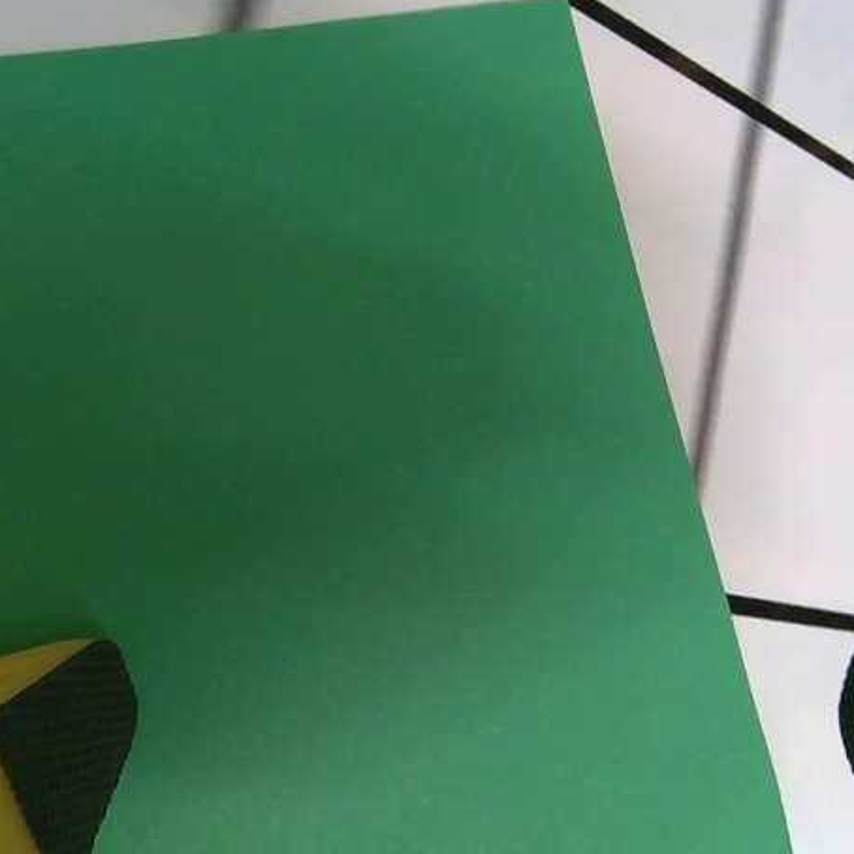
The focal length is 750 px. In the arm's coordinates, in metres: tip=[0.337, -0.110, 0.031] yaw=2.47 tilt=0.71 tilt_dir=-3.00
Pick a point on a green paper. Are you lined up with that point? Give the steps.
Green paper: pixel (271, 388)
Going straight down, the gripper lands at: (410, 636)
Error right in the image: about -0.021 m
Error up in the image: about 0.037 m
Image right, in the arm's axes = (cos(yaw), sin(yaw)) = (cos(2.47), sin(2.47)) = (-0.783, 0.622)
Image up, in the arm's axes = (-sin(yaw), cos(yaw)) = (-0.622, -0.783)
Move = error right * image right + error up * image up = -0.021 * (-0.783, 0.622) + 0.037 * (-0.622, -0.783) = (-0.007, -0.042) m
Target = tip + move = (0.337, -0.110) + (-0.007, -0.042) = (0.330, -0.152) m
Length of the move = sqrt((-0.007)^2 + (-0.042)^2) = 0.043 m
Lined up (within 0.02 m)? 0.043 >= 0.02, so no
